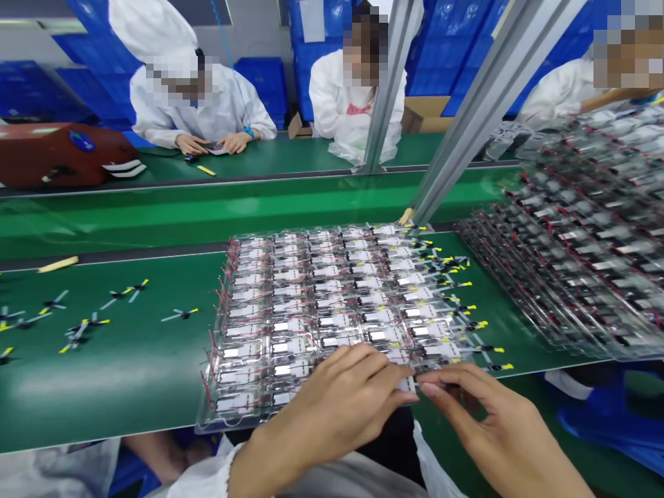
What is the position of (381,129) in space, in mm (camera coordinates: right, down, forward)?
(125, -402, 567)

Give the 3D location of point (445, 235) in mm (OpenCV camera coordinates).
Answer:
(260, -39, 504)

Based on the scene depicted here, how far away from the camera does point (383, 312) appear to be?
0.290 m

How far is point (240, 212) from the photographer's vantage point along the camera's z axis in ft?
3.345

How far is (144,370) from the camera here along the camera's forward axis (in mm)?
316

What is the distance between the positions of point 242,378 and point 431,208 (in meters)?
0.456

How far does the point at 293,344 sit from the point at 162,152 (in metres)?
0.987

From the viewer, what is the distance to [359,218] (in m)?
0.885

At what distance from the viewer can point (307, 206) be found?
116.4 centimetres

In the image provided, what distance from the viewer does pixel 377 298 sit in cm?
30.5

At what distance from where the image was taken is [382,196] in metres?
0.987

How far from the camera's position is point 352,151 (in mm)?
722

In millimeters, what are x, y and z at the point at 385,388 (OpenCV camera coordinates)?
(46, 157, 183)

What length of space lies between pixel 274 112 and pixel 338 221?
9.411ft

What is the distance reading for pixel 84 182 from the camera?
0.593 metres
